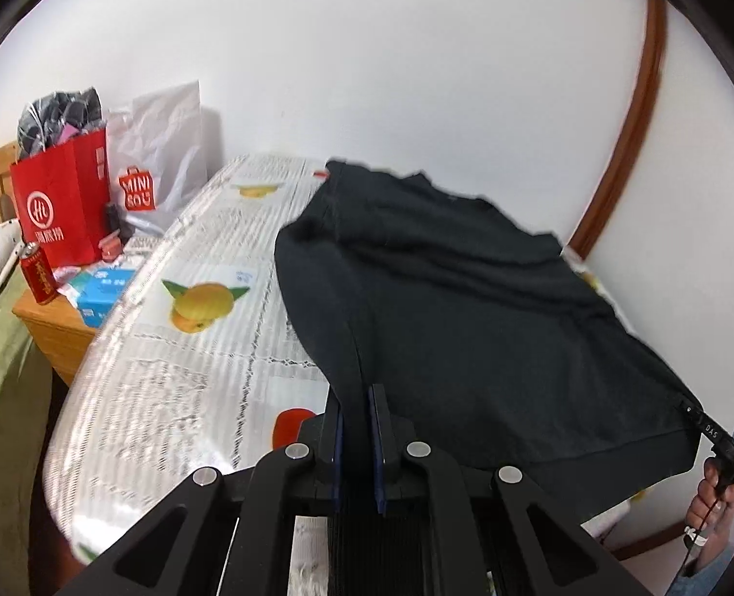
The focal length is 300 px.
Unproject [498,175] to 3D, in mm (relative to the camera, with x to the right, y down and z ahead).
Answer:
(325, -307, 648)

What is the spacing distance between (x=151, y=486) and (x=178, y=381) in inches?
3.04

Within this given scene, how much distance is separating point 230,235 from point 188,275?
8.1 cm

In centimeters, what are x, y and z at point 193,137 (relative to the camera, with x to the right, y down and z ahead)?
(-33.6, -32.2, 45.6)

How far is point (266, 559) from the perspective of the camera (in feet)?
0.120

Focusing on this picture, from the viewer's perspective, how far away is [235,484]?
0.063 meters

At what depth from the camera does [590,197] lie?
686mm

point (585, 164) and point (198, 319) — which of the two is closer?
point (198, 319)

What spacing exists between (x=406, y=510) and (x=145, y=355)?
8.22 inches

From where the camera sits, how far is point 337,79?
0.485 metres

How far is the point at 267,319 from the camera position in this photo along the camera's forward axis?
0.239 metres

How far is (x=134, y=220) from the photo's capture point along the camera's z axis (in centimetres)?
47.2

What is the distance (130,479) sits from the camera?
110mm

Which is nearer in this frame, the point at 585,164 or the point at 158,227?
the point at 158,227

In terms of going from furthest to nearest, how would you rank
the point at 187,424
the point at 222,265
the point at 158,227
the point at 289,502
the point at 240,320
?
the point at 158,227
the point at 222,265
the point at 240,320
the point at 187,424
the point at 289,502

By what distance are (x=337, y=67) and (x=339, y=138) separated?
0.532 feet

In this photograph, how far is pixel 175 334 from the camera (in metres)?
0.198

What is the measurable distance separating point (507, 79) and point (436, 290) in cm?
62.4

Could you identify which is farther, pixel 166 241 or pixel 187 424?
pixel 166 241

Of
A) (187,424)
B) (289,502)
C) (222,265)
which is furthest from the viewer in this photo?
(222,265)

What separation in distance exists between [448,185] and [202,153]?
1.824 feet

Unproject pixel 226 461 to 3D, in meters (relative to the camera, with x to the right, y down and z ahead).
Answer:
(-0.083, 0.096, 0.144)

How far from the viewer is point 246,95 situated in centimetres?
47.7
